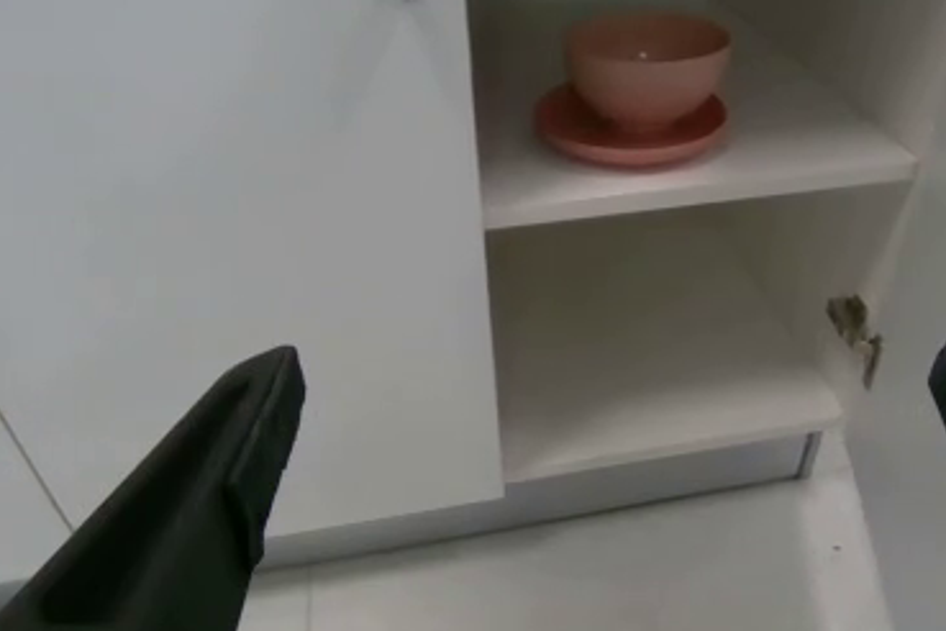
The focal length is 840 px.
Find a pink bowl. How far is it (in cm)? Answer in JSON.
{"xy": [649, 65], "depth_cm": 65.2}
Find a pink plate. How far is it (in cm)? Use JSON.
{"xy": [575, 129], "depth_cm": 69.6}
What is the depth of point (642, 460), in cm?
84.2
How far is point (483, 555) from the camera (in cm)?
86.6
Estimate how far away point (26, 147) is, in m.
0.512
